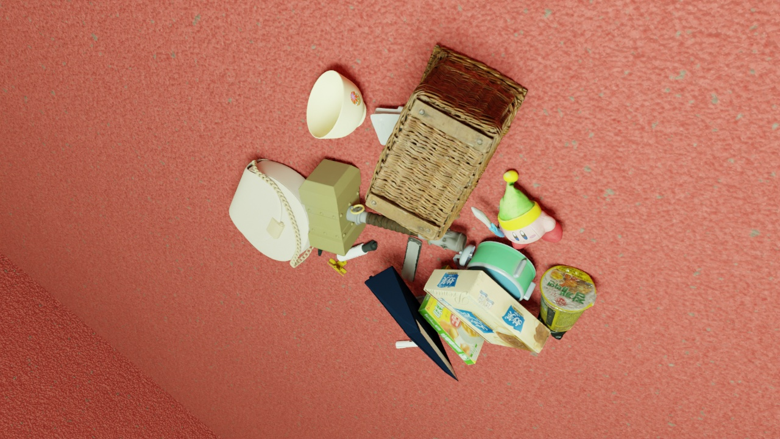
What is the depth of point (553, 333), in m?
1.108
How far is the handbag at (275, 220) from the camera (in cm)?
124.9
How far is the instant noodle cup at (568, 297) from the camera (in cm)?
105.0
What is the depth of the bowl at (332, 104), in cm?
98.6
